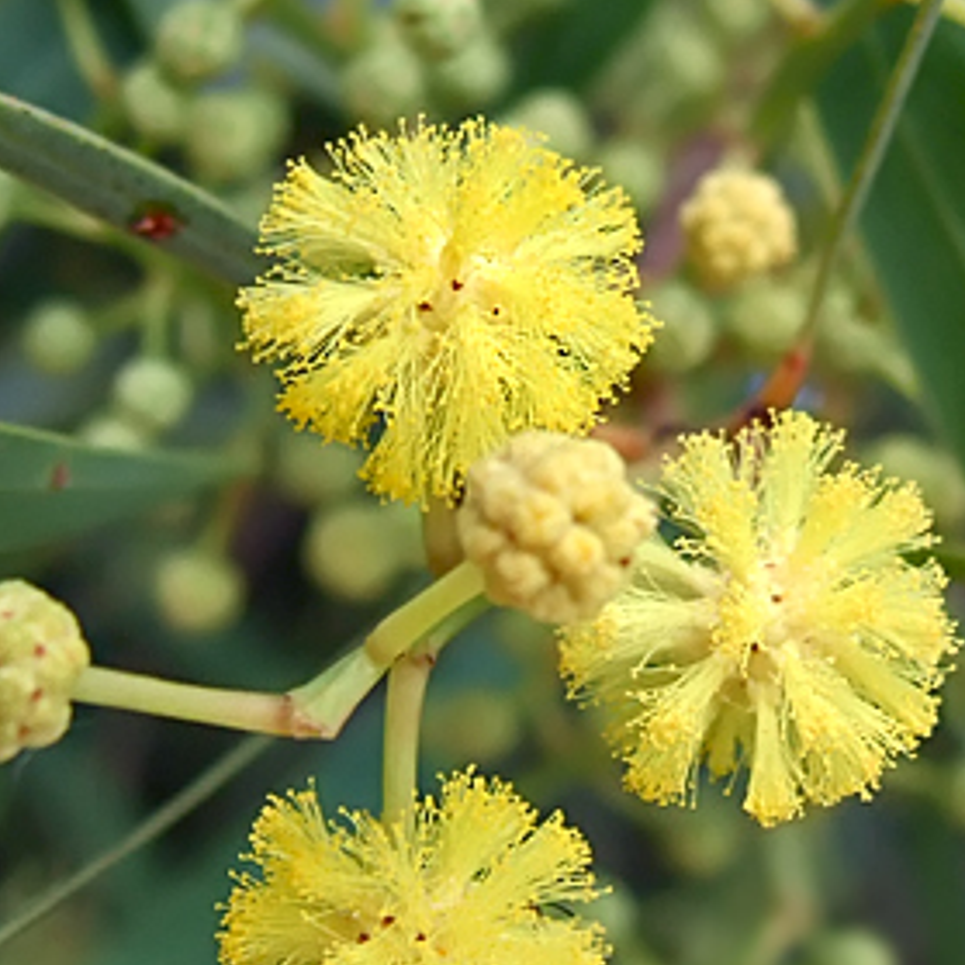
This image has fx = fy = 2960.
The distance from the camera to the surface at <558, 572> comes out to 6.9 cm.
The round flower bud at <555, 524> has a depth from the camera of 6.8 cm.
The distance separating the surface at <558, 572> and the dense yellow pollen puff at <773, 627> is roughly 0.8 cm.
